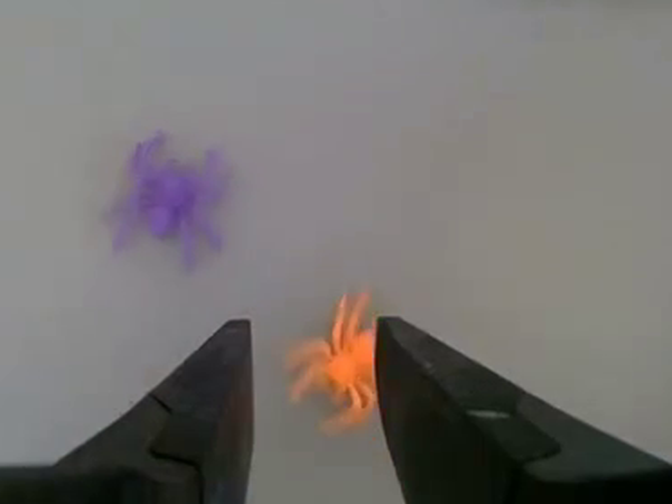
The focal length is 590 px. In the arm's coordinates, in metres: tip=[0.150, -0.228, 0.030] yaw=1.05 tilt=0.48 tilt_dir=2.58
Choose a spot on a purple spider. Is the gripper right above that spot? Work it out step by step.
Purple spider: at (170, 201)
Where the gripper would land: (294, 351)
Error right in the picture ≈ -0.031 m
Error up in the picture ≈ 0.038 m
Picture right, in the arm's axes = (cos(yaw), sin(yaw)) = (cos(1.05), sin(1.05)) = (0.498, 0.867)
Picture up, in the arm's axes = (-sin(yaw), cos(yaw)) = (-0.867, 0.498)
Move = error right × picture right + error up × picture up = -0.031 × (0.498, 0.867) + 0.038 × (-0.867, 0.498) = (-0.048, -0.008) m
Target = tip + move = (0.150, -0.228) + (-0.048, -0.008) = (0.102, -0.236) m
Distance to move = √((-0.048)² + (-0.008)²) = 0.049 m
Lined up (within 0.02 m)? 0.049 ≥ 0.02, so no
